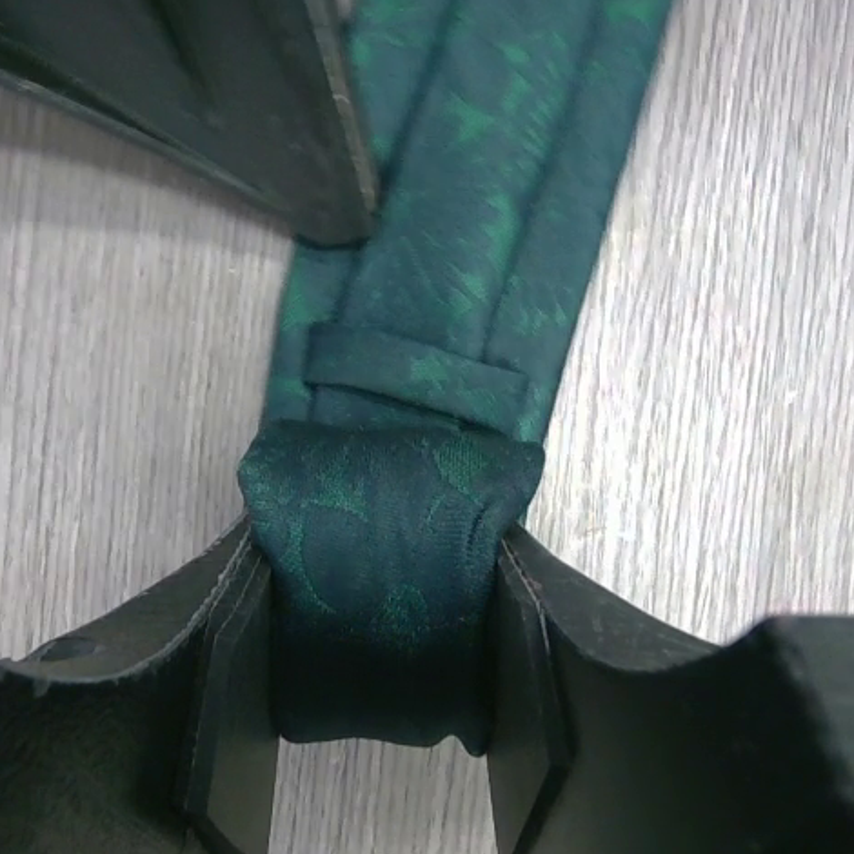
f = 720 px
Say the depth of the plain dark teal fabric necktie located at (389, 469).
I'd say 12.1 cm.

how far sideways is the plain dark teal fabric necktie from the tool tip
About 0.2 cm right, I think.

